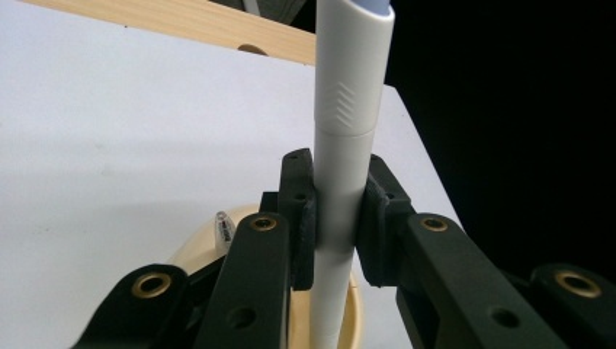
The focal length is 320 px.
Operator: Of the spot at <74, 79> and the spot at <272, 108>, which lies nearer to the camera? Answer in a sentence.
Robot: That would be the spot at <74, 79>.
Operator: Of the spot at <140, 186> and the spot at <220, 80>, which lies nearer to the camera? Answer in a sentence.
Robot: That would be the spot at <140, 186>.
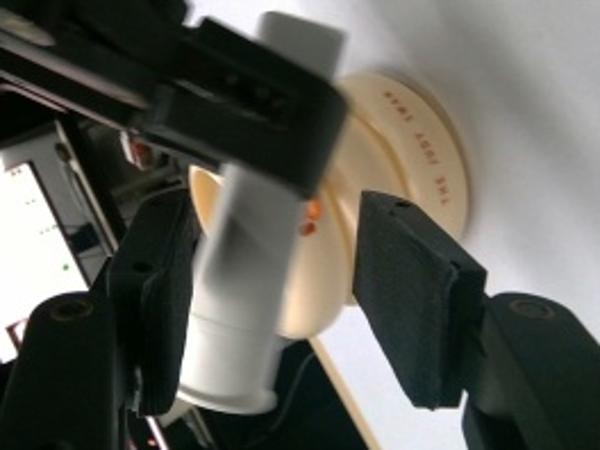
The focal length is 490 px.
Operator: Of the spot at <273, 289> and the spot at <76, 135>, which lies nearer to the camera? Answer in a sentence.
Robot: That would be the spot at <273, 289>.
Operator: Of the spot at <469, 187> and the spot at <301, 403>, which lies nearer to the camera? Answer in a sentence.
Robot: That would be the spot at <469, 187>.
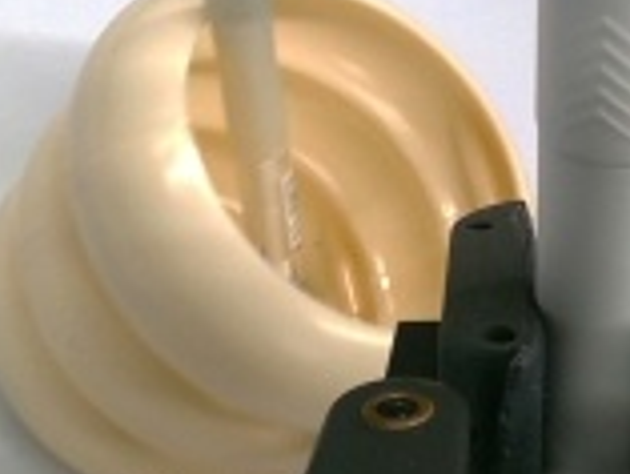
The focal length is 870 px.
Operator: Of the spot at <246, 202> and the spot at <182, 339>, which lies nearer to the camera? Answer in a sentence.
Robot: That would be the spot at <182, 339>.
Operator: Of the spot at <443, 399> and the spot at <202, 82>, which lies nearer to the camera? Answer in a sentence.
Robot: That would be the spot at <443, 399>.
